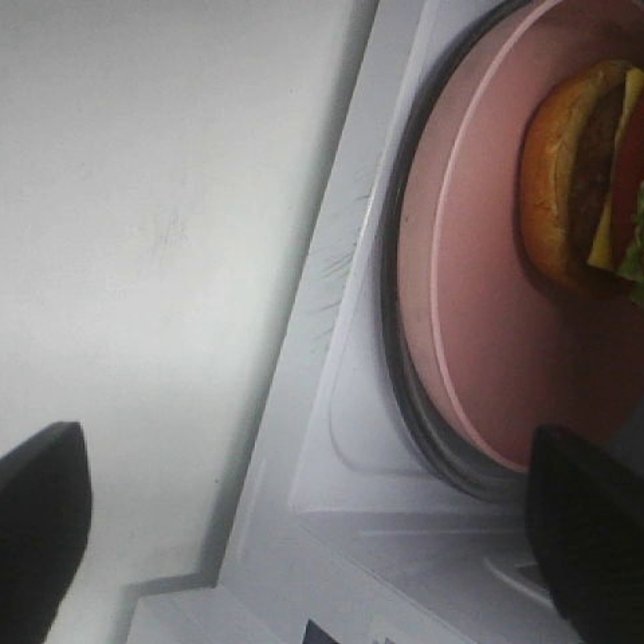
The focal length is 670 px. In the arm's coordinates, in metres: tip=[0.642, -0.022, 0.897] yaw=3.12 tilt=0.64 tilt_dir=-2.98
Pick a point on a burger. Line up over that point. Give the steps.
Burger: at (632, 188)
Going straight down, the gripper lands at: (55, 299)
Gap right in the picture: about 0.184 m
Gap up in the picture: about 0.038 m
Picture right, in the arm's axes = (cos(yaw), sin(yaw)) = (cos(3.12), sin(3.12)) = (-1.000, 0.022)
Picture up, in the arm's axes = (-sin(yaw), cos(yaw)) = (-0.022, -1.000)
Move = gap right * picture right + gap up * picture up = 0.184 * (-1.000, 0.022) + 0.038 * (-0.022, -1.000) = (-0.185, -0.034) m
Goal = tip + move = (0.642, -0.022) + (-0.185, -0.034) = (0.457, -0.056) m
Distance to move = sqrt((-0.185)^2 + (-0.034)^2) = 0.188 m
Already lined up (within 0.02 m)? 0.188 >= 0.02, so no
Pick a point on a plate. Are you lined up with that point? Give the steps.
Plate: at (485, 309)
Going straight down, the gripper lands at: (55, 299)
Gap right in the picture: about 0.169 m
Gap up in the picture: about -0.018 m
Picture right, in the arm's axes = (cos(yaw), sin(yaw)) = (cos(3.12), sin(3.12)) = (-1.000, 0.022)
Picture up, in the arm's axes = (-sin(yaw), cos(yaw)) = (-0.022, -1.000)
Move = gap right * picture right + gap up * picture up = 0.169 * (-1.000, 0.022) + (-0.018) * (-0.022, -1.000) = (-0.169, 0.022) m
Goal = tip + move = (0.642, -0.022) + (-0.169, 0.022) = (0.473, 0.000) m
Distance to move = sqrt((-0.169)^2 + 0.022^2) = 0.170 m
Lined up (within 0.02 m)? 0.170 >= 0.02, so no
